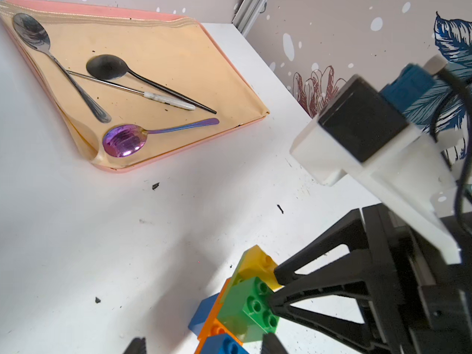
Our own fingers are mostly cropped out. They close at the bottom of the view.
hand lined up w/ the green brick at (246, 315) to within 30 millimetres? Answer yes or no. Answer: No
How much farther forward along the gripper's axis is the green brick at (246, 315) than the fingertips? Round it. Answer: 7 centimetres
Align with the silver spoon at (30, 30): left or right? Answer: Left
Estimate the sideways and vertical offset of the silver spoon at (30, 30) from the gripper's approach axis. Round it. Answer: Left 21 centimetres, up 13 centimetres
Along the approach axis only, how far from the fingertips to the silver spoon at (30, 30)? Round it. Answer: 30 centimetres
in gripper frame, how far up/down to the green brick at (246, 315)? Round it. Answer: Down 6 centimetres
